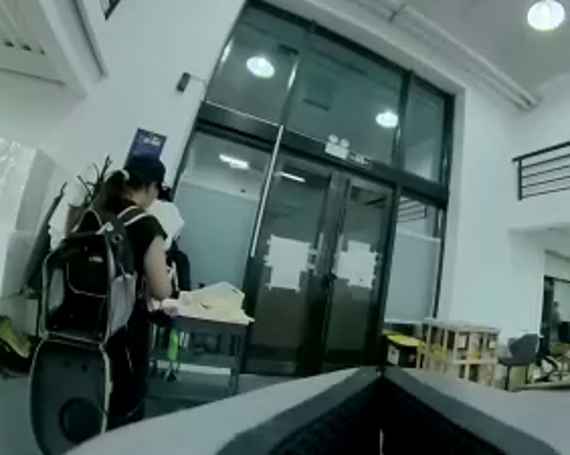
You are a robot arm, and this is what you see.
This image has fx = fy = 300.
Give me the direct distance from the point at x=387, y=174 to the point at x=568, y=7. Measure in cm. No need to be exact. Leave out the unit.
345

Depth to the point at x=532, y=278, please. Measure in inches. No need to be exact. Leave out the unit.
153

